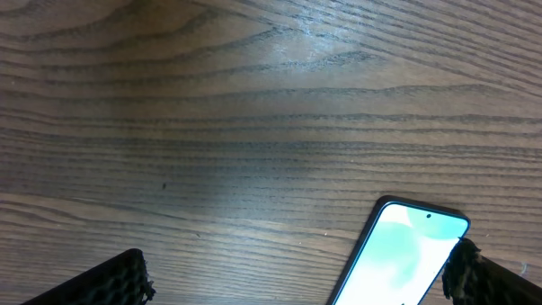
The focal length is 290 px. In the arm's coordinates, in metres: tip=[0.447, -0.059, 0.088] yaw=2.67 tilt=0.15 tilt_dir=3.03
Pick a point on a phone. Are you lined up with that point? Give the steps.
Phone: pixel (414, 229)
Spot straight below the gripper: (265, 158)
Error right in the picture: about 0.106 m
Error up in the picture: about -0.057 m
Picture right, in the arm's axes = (cos(yaw), sin(yaw)) = (cos(2.67), sin(2.67)) = (-0.891, 0.454)
Picture up, in the arm's axes = (-sin(yaw), cos(yaw)) = (-0.454, -0.891)
Move = error right * picture right + error up * picture up = 0.106 * (-0.891, 0.454) + (-0.057) * (-0.454, -0.891) = (-0.069, 0.099) m
Goal = tip + move = (0.447, -0.059) + (-0.069, 0.099) = (0.378, 0.040) m
Distance to move = sqrt((-0.069)^2 + 0.099^2) = 0.121 m
Lined up (within 0.02 m)? 0.121 >= 0.02, so no
